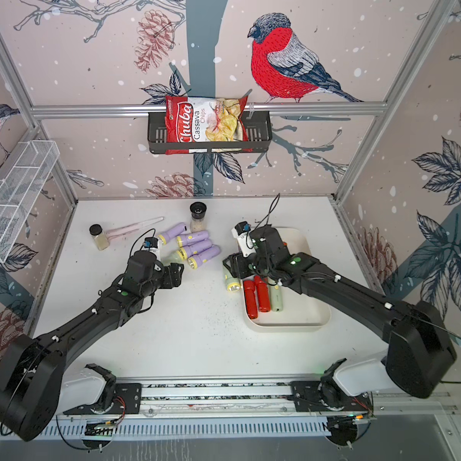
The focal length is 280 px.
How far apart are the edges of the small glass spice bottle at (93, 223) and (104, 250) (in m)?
0.119
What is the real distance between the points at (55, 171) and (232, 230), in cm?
78.3
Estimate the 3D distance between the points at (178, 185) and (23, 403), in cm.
94.8
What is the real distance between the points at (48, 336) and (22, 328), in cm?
57.4
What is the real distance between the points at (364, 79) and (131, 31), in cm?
73.9
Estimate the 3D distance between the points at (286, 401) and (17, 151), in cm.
107.0
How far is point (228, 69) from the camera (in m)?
0.889
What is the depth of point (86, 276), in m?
1.000
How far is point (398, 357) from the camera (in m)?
0.435
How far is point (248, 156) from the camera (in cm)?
113.2
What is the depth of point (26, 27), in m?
0.785
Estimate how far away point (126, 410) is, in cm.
72.5
